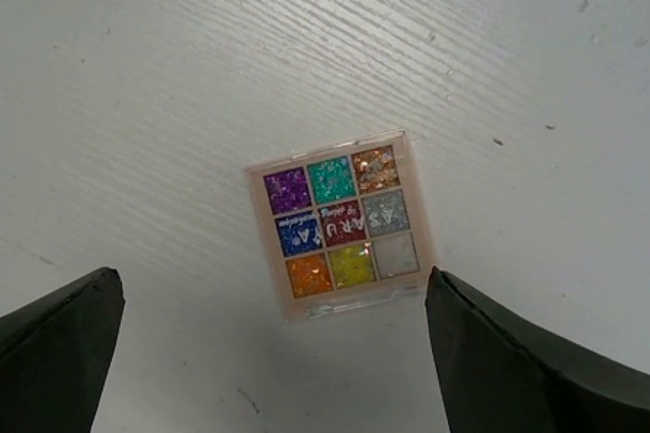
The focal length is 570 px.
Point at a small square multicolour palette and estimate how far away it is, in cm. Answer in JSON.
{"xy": [340, 207], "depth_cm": 24.6}
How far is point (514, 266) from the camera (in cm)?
24.7
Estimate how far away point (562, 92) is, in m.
0.23
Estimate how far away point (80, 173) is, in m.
0.26
